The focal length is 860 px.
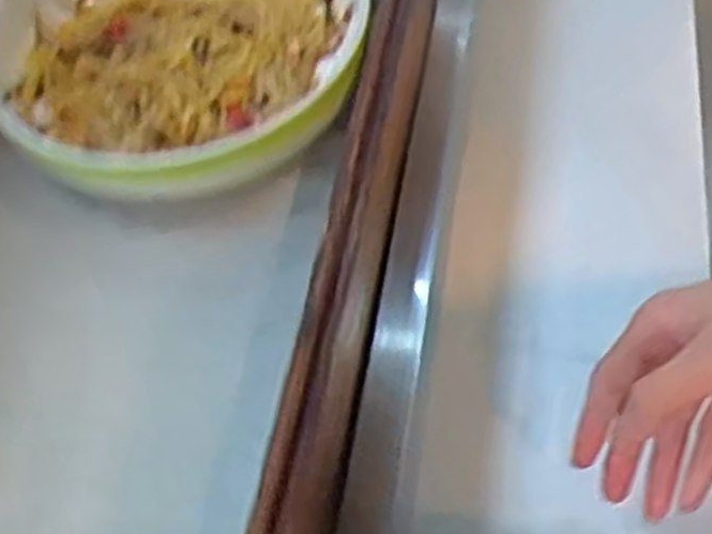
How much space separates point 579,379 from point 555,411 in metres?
0.033

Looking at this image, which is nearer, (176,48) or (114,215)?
(114,215)

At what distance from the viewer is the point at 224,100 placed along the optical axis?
1.855 feet

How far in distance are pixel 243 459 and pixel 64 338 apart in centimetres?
13.0

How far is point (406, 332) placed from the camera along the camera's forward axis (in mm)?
606

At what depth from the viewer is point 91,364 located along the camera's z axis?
490 millimetres

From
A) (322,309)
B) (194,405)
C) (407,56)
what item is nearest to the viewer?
(322,309)

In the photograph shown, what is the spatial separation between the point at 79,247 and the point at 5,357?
2.93 inches

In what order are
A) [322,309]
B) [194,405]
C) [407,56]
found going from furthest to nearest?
[407,56] → [194,405] → [322,309]

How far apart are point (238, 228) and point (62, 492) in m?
0.176

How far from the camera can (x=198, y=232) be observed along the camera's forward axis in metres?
0.522

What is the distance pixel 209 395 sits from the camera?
477mm

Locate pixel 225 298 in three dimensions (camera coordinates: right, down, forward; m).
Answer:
(-0.075, 0.018, 0.501)

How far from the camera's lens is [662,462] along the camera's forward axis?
46.1 cm

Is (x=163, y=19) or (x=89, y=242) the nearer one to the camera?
(x=89, y=242)

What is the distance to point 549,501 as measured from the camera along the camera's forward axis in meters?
0.554

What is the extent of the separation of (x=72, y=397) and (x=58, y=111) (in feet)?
0.640

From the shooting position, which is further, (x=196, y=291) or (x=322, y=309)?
(x=196, y=291)

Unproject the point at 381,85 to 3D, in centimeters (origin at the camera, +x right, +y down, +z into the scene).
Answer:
(1.6, -11.5, 53.8)

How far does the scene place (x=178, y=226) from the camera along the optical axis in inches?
20.44

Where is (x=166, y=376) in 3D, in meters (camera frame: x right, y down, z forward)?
(-0.105, 0.061, 0.485)

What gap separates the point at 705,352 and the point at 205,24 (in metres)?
0.398

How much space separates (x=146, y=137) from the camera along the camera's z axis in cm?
55.2
